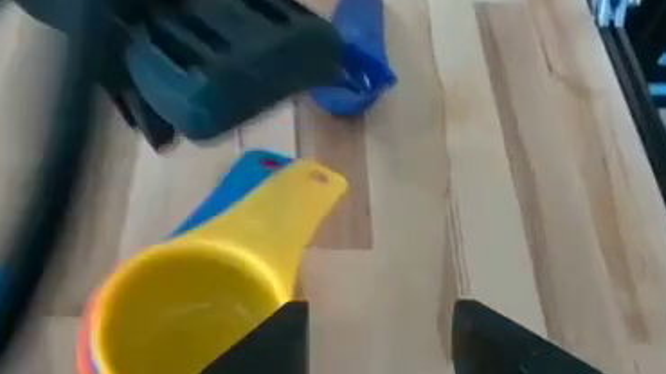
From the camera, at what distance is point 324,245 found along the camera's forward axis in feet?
1.04

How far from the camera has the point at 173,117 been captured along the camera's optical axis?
16.1 cm

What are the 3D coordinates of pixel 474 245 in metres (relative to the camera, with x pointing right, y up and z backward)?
(0.079, -0.033, -0.325)

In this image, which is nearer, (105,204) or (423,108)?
(105,204)

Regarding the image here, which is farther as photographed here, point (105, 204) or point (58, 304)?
point (105, 204)

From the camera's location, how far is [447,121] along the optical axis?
37.8 cm

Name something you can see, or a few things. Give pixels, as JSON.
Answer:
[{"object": "yellow cup", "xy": [179, 322]}]

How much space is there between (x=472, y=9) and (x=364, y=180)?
186 millimetres

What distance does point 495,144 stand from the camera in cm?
37.0

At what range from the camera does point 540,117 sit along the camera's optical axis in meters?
0.39

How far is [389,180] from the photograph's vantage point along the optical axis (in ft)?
1.13

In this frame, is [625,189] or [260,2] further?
[625,189]

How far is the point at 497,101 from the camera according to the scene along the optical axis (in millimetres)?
393

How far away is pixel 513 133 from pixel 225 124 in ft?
0.85

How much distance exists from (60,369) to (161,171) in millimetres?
119

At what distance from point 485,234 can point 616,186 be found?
9.9cm

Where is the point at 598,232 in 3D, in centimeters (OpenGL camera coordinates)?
(15.6, -2.7, -33.9)

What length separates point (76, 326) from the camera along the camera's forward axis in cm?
27.6
